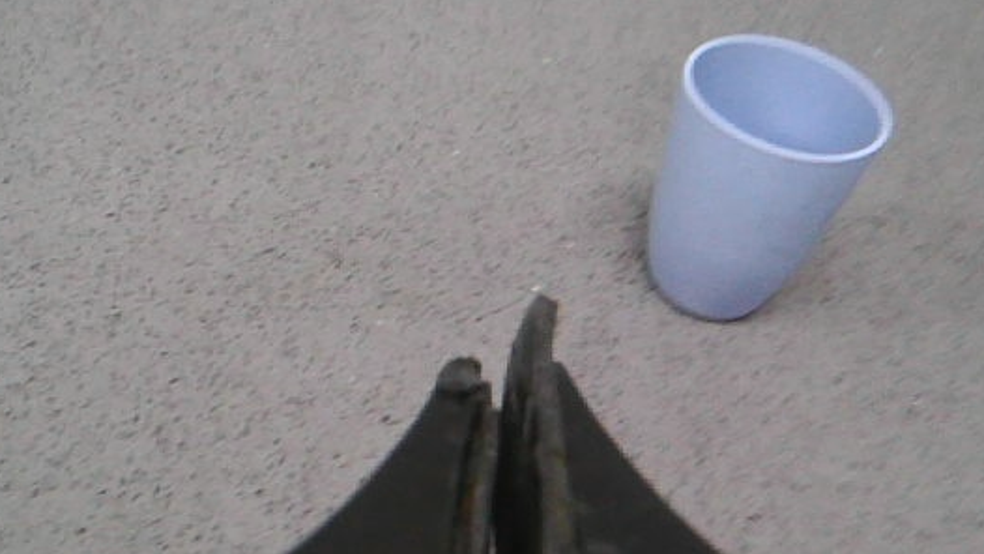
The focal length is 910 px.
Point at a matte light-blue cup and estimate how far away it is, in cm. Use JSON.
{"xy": [781, 126], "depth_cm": 39.3}
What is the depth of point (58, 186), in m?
0.398
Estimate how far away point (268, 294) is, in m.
0.373
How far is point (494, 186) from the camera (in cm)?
44.3
